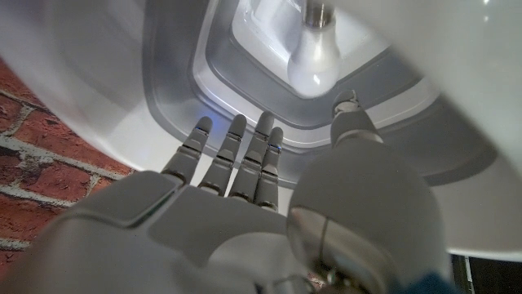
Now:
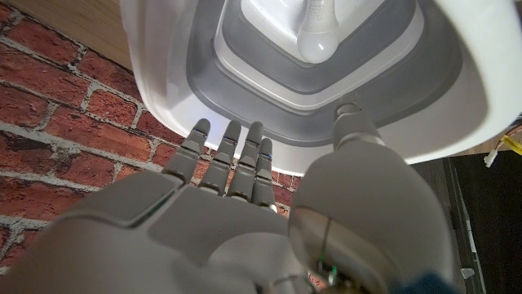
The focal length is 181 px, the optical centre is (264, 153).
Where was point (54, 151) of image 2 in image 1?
[22, 159]
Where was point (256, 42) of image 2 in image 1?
[247, 67]
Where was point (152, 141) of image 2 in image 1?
hidden
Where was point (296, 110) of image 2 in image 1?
[288, 146]
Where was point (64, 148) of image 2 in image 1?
[34, 156]
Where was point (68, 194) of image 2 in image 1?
[32, 208]
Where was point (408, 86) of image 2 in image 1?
[418, 151]
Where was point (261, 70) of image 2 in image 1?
[250, 100]
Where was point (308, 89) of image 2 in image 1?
[303, 123]
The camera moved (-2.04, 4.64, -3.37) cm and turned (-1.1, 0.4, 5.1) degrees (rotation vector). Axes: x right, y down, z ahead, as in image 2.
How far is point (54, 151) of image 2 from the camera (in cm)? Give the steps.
In image 1: (22, 159)
Lens distortion: small
Corrected for the turn = (22, 159) rotated by (1.1, -0.4, -5.1) degrees = (20, 177)
Parallax in x = 20 - 54 = -34 px
Pixels from centre = 20 - 264 = -244 px
Depth = (focal length * move right - pixels from centre * move ahead) / parallax = (181 * (-2.04) - (-244) * (-3.37)) / (-34) = (-369.24 - 822.28) / (-34) = -1191.52 / (-34) = 35.0 cm
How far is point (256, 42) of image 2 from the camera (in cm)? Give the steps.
In image 1: (247, 67)
Lens distortion: small, but non-square pixels can throw off triangulation
Estimated depth: about 26.3 cm
